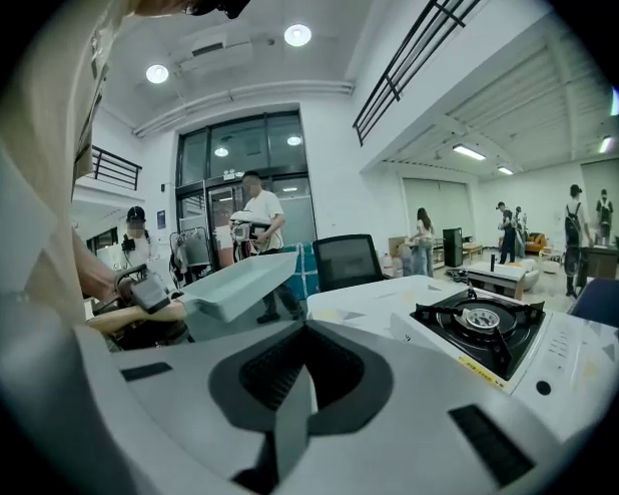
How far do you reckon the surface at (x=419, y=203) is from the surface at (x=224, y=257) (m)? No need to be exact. approximately 5.2 m
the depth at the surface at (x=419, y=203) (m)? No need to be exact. approximately 3.5 m
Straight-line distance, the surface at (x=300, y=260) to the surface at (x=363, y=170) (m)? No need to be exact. approximately 2.5 m
